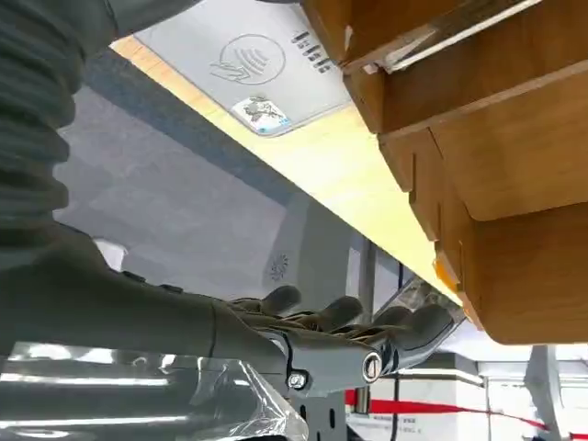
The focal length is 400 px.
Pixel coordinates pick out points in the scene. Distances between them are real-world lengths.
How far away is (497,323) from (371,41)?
131 mm

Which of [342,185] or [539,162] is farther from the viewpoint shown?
[342,185]

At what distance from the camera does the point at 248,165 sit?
1.669m

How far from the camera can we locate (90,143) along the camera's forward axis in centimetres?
167.1

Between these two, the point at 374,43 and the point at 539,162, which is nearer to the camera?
the point at 374,43

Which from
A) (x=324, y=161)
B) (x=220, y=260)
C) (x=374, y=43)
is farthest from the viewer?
(x=220, y=260)

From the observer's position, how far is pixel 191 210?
2.107 meters

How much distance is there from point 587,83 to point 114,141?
1.721 metres

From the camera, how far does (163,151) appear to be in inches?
65.10

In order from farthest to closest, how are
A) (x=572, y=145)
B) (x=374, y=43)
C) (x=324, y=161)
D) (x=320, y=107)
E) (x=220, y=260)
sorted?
(x=220, y=260) > (x=324, y=161) > (x=320, y=107) > (x=572, y=145) > (x=374, y=43)

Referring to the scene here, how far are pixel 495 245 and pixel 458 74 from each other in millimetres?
98

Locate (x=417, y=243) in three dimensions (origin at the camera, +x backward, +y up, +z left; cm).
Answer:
(-40.5, -2.4, -12.9)

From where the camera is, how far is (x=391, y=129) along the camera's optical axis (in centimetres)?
12.9

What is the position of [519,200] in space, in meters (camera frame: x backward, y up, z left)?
(-0.176, 0.009, -0.105)

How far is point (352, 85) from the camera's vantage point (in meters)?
0.124

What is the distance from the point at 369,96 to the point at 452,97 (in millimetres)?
27

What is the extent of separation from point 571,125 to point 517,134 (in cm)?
2.0

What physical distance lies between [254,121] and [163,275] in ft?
9.991

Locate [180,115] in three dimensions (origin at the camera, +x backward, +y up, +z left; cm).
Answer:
(-143.5, 36.8, 39.3)

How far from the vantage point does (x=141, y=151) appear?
1.674 meters

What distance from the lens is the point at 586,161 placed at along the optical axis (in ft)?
0.499

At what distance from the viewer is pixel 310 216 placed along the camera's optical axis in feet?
4.014

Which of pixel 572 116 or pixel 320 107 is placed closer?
pixel 572 116
